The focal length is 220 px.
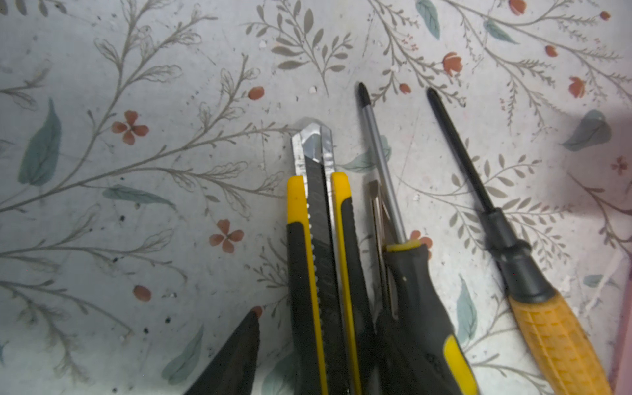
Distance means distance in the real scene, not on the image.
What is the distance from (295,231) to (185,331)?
2.59 inches

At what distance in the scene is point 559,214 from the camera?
12.3cm

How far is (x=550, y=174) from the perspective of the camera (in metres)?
0.123

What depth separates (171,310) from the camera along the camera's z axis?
99 millimetres

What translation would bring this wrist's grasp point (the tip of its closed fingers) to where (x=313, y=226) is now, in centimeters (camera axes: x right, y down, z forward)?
(0.0, -3.9, 0.1)

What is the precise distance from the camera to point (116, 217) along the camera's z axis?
98 mm

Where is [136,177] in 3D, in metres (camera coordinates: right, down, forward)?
(-0.081, -0.008, 0.099)

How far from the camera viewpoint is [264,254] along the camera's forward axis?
0.104m

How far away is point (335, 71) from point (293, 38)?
0.025m

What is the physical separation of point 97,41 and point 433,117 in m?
0.162

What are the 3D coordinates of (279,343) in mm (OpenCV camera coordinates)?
(-17, 64, 103)

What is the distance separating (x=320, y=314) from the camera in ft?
0.303

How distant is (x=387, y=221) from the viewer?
10.7 cm

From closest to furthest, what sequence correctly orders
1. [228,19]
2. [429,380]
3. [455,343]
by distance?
[429,380] < [455,343] < [228,19]

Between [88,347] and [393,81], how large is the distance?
181mm

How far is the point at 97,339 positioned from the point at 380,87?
0.169m

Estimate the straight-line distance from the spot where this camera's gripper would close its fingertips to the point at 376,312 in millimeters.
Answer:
33

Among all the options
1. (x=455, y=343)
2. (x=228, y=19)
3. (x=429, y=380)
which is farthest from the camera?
(x=228, y=19)

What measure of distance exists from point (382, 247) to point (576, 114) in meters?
0.136

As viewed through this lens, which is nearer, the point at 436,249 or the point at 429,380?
the point at 429,380

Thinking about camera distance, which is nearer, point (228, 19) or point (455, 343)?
point (455, 343)

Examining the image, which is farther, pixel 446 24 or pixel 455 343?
pixel 446 24

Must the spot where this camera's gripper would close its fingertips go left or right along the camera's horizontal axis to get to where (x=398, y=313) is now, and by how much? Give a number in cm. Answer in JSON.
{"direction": "right", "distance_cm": 3.4}

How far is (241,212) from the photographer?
10.4 cm

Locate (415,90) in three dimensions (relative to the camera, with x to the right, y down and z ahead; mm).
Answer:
(52, -52, 116)

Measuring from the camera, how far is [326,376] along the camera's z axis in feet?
0.292

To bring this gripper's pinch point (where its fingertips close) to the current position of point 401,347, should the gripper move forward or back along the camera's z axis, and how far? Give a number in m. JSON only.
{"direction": "back", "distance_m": 0.021}
